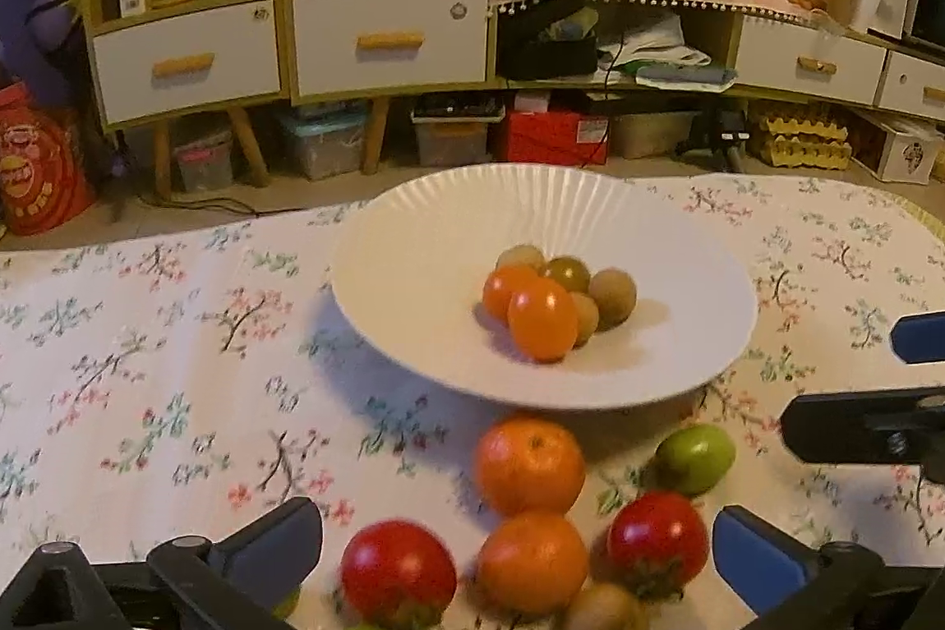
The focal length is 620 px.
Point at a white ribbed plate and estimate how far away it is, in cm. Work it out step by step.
Pixel: (412, 264)
Endpoints: (332, 263), (756, 313)
Size in pixels = sqrt((756 - 332)^2 + (313 - 263)^2) = 427 px
Physical size ≈ 20.6 cm
Distance = focal length * physical size / size in pixels = 620 * 20.6 / 427 = 29.9 cm
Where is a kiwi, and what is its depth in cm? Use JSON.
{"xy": [606, 622], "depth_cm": 18.6}
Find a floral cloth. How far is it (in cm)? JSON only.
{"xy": [125, 379], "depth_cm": 27.2}
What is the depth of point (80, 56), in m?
0.869
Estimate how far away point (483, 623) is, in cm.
20.3
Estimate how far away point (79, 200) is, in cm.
105.8
